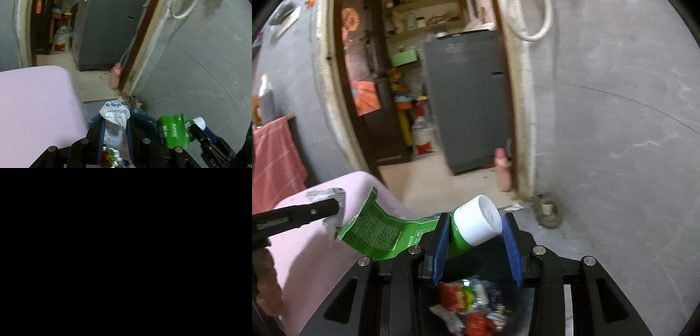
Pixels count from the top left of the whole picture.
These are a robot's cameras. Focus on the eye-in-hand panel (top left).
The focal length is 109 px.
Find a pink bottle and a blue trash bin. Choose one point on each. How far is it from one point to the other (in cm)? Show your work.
Pink bottle: at (115, 77), depth ≈ 88.2 cm
Blue trash bin: at (147, 116), depth ≈ 32.5 cm
Gap in the image plane ≈ 22.5 cm
Depth gap = 88.2 - 32.5 = 55.7 cm
Distance = √(gap in the image plane² + depth gap²) = √(22.5² + 55.7²) = 60.1 cm
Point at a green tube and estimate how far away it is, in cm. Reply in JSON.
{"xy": [172, 131], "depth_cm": 11.9}
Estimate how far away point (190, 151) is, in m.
0.461
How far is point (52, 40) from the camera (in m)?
1.098
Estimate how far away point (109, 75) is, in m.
1.089
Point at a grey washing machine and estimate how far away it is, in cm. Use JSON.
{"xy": [107, 31], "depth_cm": 80.7}
